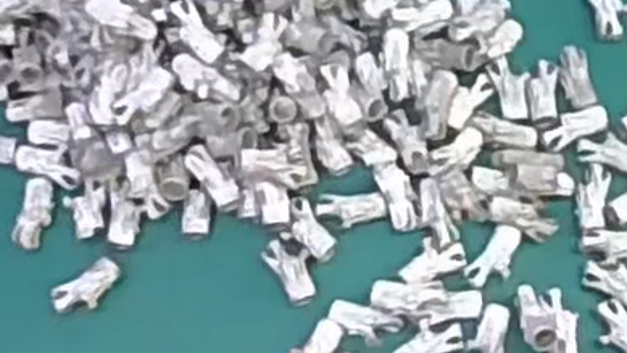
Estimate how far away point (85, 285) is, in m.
0.335
